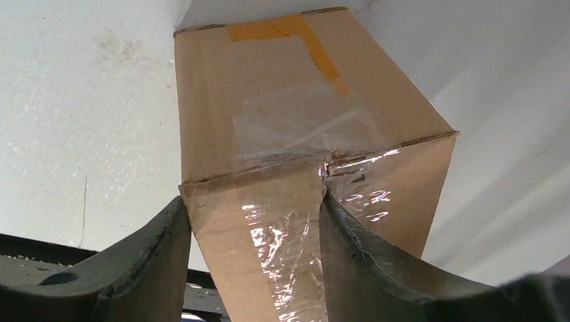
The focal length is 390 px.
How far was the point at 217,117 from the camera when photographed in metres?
0.152

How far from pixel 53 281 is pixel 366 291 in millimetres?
63

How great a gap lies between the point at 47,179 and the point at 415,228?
0.727ft

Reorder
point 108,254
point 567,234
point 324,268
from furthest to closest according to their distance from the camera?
1. point 567,234
2. point 324,268
3. point 108,254

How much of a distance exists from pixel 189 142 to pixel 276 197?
3.9 cm

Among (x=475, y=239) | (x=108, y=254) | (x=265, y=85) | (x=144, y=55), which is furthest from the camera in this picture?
(x=475, y=239)

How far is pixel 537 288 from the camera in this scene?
0.039 m

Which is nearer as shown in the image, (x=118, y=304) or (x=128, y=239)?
(x=118, y=304)

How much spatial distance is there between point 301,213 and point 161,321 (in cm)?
6.7

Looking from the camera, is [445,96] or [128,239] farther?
[445,96]

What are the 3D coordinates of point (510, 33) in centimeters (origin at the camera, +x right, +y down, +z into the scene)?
(16.0, -9.0, 28.2)

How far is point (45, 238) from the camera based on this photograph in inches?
10.79

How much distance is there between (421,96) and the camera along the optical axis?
0.530 feet

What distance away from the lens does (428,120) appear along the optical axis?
0.151 metres

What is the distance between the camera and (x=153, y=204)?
0.284m

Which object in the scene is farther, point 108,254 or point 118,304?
point 108,254

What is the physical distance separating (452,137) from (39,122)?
214 millimetres

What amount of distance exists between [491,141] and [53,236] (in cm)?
37.6

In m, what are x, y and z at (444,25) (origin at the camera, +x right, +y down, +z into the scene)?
(0.105, -0.089, 0.260)

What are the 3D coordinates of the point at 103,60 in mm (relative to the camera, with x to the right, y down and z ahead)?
(-98, -54, 203)

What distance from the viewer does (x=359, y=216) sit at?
156 mm

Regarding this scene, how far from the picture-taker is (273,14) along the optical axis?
0.217 metres

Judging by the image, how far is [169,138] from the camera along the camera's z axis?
0.250 m
